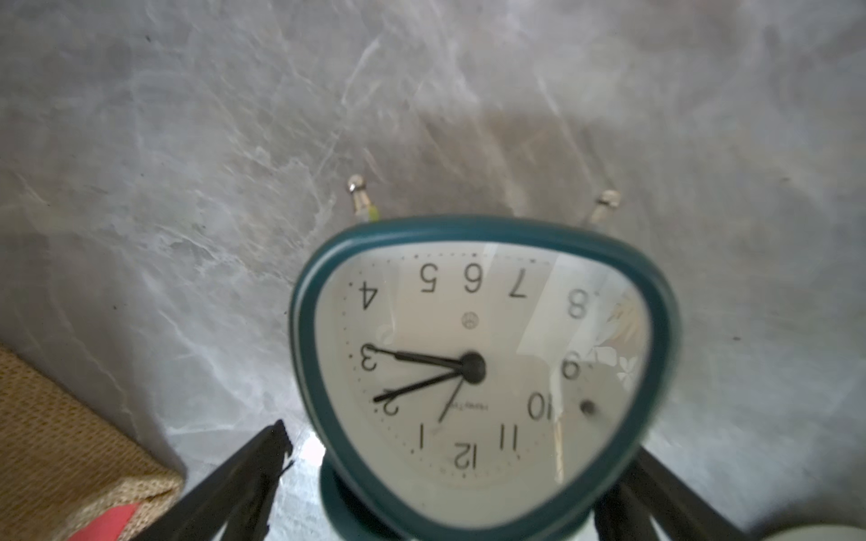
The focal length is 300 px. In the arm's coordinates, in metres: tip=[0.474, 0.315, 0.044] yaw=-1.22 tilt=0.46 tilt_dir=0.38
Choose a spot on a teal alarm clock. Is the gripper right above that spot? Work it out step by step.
Teal alarm clock: at (472, 365)
Where the gripper would land: (432, 442)
Error right in the image ~ 0.011 m
Error up in the image ~ 0.027 m
Image right, in the arm's axes = (cos(yaw), sin(yaw)) = (cos(-1.22), sin(-1.22)) = (0.344, -0.939)
Image up, in the arm's axes = (-sin(yaw), cos(yaw)) = (0.939, 0.344)
Move = error right * image right + error up * image up = 0.011 * (0.344, -0.939) + 0.027 * (0.939, 0.344) = (0.029, -0.001) m
Target = tip + move = (0.474, 0.315) + (0.029, -0.001) = (0.503, 0.314) m
Length of the move = sqrt(0.029**2 + (-0.001)**2) = 0.029 m
Lined up (within 0.02 m)? 0.029 >= 0.02, so no
